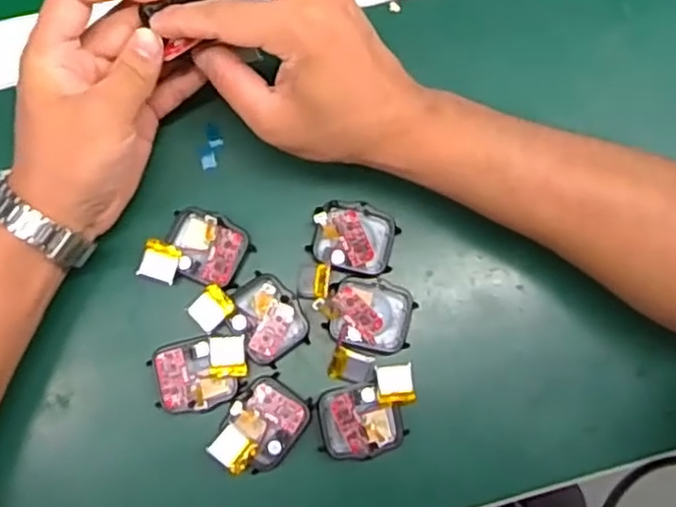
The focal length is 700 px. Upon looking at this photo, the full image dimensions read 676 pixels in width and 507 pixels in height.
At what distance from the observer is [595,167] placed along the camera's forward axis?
34.2 cm

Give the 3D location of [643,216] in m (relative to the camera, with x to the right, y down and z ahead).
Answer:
(0.147, -0.018, 0.337)

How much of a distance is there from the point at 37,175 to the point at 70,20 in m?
0.07

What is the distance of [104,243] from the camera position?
1.260 feet

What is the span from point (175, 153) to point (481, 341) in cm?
20.5

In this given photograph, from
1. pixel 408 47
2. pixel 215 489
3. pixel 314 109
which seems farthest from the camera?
pixel 408 47

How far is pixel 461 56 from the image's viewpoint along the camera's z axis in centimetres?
41.1

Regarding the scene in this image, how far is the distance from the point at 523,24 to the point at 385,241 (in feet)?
0.52

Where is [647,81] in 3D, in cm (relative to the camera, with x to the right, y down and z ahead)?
(18.6, -10.4, 41.9)

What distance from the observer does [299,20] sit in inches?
12.21

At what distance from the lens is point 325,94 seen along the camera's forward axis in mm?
320

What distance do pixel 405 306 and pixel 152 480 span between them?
16.4 cm

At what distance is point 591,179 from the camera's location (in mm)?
339

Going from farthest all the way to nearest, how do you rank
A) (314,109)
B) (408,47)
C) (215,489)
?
1. (408,47)
2. (215,489)
3. (314,109)

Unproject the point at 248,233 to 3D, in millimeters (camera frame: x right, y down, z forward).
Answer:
(-51, -11, 397)

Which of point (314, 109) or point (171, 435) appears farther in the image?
point (171, 435)

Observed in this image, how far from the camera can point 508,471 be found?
0.38 meters

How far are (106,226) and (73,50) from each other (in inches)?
3.53

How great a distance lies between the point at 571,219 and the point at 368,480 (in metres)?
0.17

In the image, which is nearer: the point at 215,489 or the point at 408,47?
the point at 215,489

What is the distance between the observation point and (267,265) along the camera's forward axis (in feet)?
1.29

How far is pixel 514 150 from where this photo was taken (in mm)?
343
